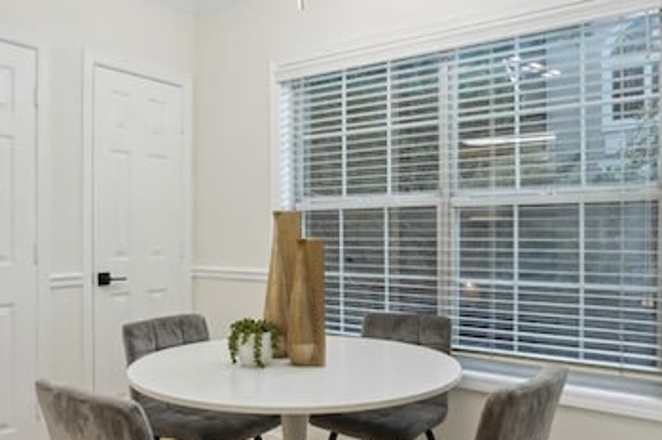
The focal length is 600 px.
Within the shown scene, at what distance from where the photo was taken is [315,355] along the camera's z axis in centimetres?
201

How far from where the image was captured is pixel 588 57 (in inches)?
102

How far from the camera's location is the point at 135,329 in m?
2.43

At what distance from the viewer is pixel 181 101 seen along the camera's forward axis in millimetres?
3811

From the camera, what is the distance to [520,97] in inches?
108

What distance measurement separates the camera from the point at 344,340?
2474 mm

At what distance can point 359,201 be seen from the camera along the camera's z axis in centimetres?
331

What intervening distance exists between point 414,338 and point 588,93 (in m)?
1.28

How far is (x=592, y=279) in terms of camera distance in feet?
8.42

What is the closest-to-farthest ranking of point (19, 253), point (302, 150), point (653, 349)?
point (653, 349)
point (19, 253)
point (302, 150)

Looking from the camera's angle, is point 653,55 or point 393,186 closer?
point 653,55

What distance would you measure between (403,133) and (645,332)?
1435 mm

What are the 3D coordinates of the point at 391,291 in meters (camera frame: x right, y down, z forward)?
(0.31, 0.38, 3.17)

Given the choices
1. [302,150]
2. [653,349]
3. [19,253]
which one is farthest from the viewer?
[302,150]

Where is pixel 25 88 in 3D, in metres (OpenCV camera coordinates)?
(-1.54, -0.66, 2.94)

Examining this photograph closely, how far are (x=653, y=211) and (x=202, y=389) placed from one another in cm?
189

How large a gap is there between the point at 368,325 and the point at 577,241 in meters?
0.99

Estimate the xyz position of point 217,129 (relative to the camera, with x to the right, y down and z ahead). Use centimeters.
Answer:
(-74, -58, 381)

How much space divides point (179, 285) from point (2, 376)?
1.18 metres

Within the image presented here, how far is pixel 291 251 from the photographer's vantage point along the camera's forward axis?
6.69 ft

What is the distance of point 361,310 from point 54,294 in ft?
5.39

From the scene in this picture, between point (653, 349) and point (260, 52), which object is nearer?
point (653, 349)

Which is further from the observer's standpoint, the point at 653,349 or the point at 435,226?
the point at 435,226
